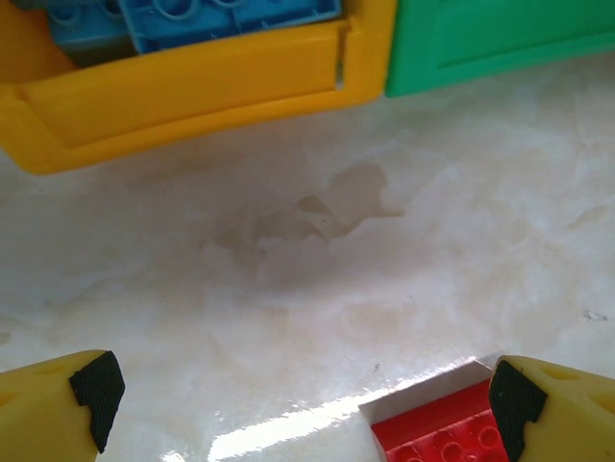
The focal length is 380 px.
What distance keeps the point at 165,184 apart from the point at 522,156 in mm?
157

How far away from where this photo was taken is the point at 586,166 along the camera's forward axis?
0.175m

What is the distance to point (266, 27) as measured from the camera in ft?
0.383

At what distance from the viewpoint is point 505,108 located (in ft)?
0.554

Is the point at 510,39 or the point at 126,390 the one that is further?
the point at 126,390

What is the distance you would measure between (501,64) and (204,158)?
115 mm

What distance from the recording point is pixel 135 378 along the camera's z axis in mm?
150

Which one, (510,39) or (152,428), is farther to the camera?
(152,428)

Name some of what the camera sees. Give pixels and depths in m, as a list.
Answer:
- red lego (436,434): 0.149 m

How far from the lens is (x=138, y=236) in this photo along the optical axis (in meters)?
0.150

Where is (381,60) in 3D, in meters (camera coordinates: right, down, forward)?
(0.025, -0.055, 0.119)

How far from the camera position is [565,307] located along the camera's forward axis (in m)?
0.174

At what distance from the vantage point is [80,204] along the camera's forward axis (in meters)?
0.147

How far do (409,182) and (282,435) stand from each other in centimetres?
12.0

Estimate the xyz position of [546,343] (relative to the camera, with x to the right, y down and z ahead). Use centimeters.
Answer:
(11.3, 5.0, 17.3)

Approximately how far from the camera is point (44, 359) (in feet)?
0.479

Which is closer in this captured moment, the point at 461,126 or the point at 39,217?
the point at 39,217

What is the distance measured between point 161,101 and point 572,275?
7.42 inches
